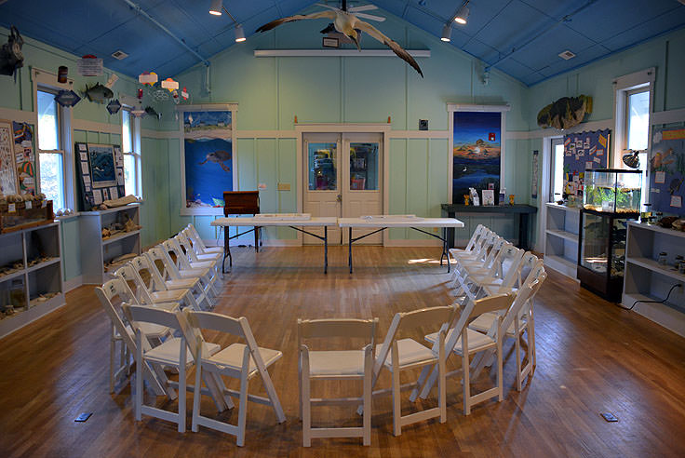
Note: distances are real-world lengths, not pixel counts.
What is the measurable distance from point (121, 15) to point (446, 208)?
676 cm

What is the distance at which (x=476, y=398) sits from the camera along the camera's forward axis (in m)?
3.96

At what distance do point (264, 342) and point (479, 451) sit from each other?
2656 millimetres

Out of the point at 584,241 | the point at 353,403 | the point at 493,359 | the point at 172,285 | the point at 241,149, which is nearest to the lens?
the point at 353,403

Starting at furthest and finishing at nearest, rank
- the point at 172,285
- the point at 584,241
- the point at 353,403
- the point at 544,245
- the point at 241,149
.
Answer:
1. the point at 241,149
2. the point at 544,245
3. the point at 584,241
4. the point at 172,285
5. the point at 353,403

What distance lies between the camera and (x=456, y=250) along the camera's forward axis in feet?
27.7

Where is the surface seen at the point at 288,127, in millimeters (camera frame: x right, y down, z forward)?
(-1098, -2090, 11352)

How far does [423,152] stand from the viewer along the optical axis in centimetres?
1141

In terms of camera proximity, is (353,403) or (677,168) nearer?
(353,403)

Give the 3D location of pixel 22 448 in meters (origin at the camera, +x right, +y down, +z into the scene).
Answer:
(-2.00, 1.37, 3.46)

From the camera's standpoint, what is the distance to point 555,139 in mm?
10484

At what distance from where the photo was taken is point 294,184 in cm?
1144

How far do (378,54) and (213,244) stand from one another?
5164mm

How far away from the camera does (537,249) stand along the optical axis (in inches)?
429

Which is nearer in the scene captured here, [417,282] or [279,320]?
[279,320]

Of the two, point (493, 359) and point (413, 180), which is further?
point (413, 180)

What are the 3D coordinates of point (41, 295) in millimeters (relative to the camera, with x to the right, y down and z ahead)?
(-3585, 792, 6590)

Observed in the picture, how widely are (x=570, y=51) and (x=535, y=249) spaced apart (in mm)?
3991

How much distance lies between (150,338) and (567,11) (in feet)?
21.5

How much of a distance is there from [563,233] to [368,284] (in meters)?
3.44

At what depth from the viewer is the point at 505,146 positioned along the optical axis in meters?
11.4

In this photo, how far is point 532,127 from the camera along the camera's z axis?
36.5 feet

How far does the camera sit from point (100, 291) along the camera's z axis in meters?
3.73
